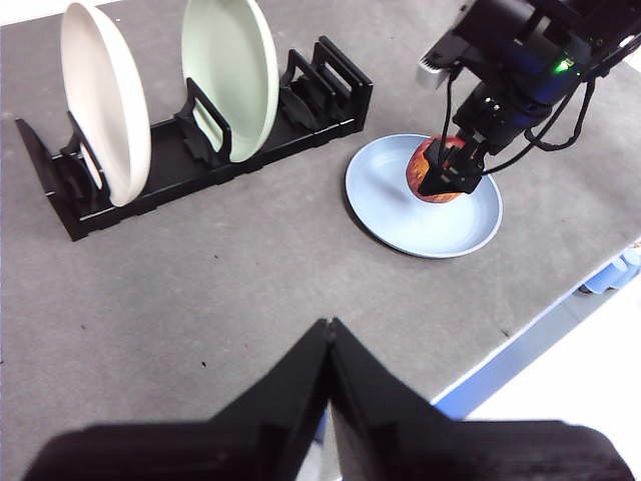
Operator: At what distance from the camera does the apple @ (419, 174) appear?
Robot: ~0.512 m.
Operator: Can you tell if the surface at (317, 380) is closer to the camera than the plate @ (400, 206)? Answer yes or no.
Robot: Yes.
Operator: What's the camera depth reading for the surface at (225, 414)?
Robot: ~0.081 m.
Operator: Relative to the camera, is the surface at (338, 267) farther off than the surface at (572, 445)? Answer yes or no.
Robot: Yes.
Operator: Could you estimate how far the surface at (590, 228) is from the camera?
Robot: ~0.596 m.
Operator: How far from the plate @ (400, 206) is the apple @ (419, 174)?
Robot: ~0.069 m.
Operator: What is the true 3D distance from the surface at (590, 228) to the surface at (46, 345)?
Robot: ~0.641 m.
